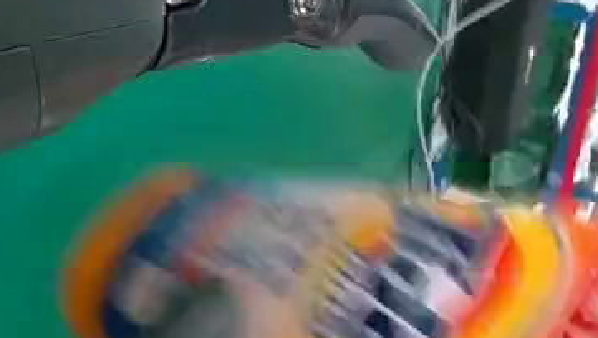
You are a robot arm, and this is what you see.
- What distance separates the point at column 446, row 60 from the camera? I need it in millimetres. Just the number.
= 964
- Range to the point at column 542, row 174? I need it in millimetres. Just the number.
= 2316
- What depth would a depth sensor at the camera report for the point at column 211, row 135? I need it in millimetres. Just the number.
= 506
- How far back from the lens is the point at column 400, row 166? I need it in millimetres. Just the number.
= 926
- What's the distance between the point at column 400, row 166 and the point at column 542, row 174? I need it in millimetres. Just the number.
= 1532
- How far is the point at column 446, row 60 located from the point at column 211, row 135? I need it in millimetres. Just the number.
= 537
